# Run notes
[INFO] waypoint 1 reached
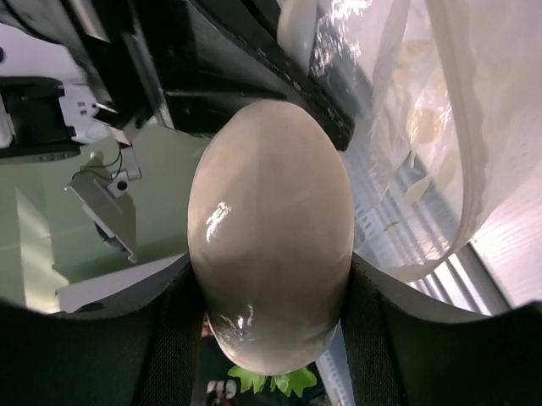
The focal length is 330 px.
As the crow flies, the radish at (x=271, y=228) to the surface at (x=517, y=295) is 31 cm.
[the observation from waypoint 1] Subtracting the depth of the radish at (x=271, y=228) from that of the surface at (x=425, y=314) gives -3 cm.
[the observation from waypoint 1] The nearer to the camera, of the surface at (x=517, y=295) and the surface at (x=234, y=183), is the surface at (x=234, y=183).
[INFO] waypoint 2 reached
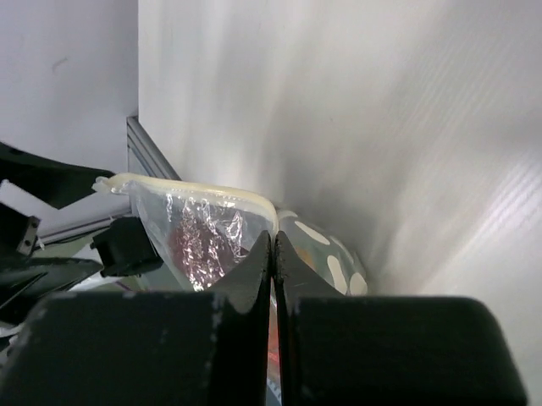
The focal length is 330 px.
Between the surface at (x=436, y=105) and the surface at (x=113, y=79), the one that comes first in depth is the surface at (x=436, y=105).
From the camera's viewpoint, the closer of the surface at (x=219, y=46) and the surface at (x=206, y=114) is the surface at (x=219, y=46).
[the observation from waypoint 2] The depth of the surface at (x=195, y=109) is 47 cm.
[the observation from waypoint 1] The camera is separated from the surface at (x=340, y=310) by 12 cm.
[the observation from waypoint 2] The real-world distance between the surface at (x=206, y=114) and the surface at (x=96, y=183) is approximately 20 cm.
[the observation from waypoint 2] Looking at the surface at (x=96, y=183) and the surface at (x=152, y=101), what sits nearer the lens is the surface at (x=96, y=183).
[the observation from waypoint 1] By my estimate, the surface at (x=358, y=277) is 10 cm from the camera.
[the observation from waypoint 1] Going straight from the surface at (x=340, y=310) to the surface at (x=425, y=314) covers 6 cm.
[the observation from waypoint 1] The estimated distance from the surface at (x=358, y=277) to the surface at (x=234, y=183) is 5 cm.
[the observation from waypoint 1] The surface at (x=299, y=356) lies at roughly 11 cm from the camera.
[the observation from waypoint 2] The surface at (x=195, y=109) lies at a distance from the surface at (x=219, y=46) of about 11 cm.
